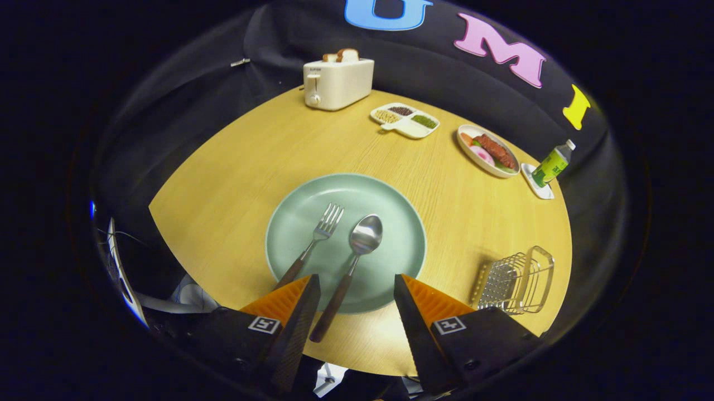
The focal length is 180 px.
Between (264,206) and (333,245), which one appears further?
(264,206)

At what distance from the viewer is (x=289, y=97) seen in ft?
1.604

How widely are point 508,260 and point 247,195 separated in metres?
0.417

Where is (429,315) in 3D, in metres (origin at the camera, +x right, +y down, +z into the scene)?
(0.039, 0.071, 0.082)

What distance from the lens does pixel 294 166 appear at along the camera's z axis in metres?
0.305

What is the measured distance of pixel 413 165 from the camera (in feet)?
1.073

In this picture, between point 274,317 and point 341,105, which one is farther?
point 341,105

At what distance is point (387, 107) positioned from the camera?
17.21 inches

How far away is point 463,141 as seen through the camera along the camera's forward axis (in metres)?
0.356

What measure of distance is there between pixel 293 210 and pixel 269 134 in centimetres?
26.1

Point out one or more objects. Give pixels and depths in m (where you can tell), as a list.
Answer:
- pale green plate [390,223]: 0.251 m
- small white coaster [544,193]
- green bottle [552,164]
- wire cutlery holder [516,281]
- divided white tray [405,120]: 0.399 m
- white toaster [337,83]: 0.339 m

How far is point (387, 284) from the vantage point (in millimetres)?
203

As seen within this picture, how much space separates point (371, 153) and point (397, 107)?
0.257 meters

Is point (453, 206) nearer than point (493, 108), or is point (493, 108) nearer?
point (453, 206)

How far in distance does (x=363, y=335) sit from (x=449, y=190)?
296 mm

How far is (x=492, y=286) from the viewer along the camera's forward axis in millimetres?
181

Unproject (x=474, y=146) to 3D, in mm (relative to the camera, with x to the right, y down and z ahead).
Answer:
(286, -179, 374)

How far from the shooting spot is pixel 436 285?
0.690 feet
